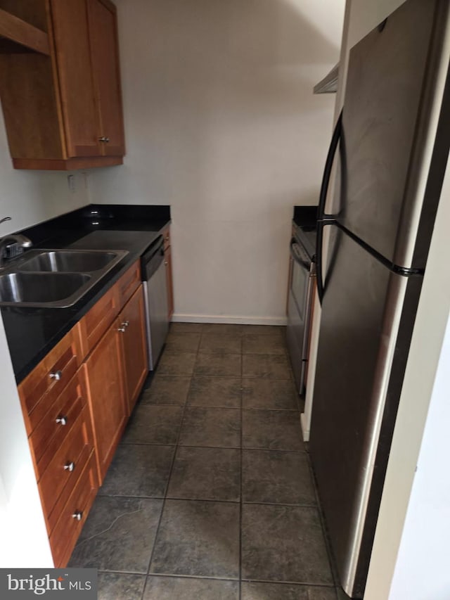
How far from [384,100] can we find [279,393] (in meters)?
1.88

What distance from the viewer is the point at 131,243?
255cm

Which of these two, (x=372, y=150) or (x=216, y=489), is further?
(x=216, y=489)

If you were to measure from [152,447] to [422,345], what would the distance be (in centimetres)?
162

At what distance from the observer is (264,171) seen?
315 cm

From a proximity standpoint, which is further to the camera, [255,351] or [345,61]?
[255,351]

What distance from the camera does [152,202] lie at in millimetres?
3285

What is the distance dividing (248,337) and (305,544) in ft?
6.09

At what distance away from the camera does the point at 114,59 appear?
9.26 feet

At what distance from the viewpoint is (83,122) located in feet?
7.44

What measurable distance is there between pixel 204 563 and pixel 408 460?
988 mm

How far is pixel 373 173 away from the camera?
3.76 feet

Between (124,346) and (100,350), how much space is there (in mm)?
349

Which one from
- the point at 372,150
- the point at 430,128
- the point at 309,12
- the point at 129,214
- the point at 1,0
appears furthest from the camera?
the point at 129,214

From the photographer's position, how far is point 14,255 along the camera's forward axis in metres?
2.09

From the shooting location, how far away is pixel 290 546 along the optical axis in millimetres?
1615

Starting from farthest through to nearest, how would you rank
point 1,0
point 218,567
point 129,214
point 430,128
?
point 129,214
point 1,0
point 218,567
point 430,128

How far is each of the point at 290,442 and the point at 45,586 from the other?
139cm

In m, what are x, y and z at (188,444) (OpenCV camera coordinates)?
(-0.19, 0.75, 2.15)

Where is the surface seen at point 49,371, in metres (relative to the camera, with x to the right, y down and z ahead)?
(-0.53, 0.22, 1.26)

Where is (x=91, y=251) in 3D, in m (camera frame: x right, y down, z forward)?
(-0.73, -0.27, 2.27)

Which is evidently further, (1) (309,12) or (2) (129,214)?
(2) (129,214)

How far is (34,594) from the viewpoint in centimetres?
98
